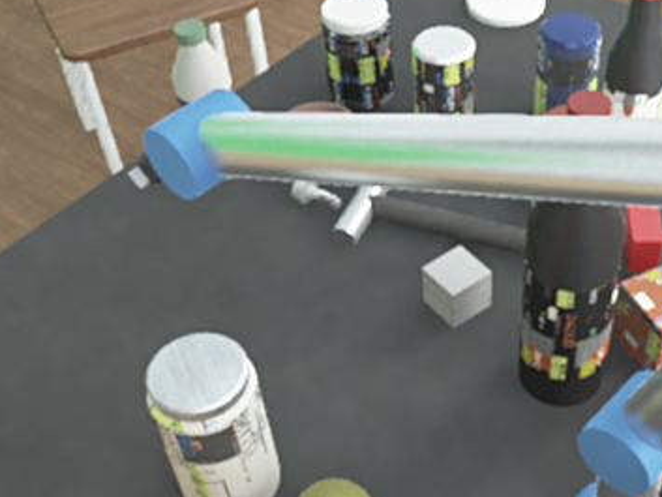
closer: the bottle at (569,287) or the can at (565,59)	bottle
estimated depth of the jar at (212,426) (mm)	720
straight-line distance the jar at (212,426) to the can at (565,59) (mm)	569
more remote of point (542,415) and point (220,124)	point (542,415)
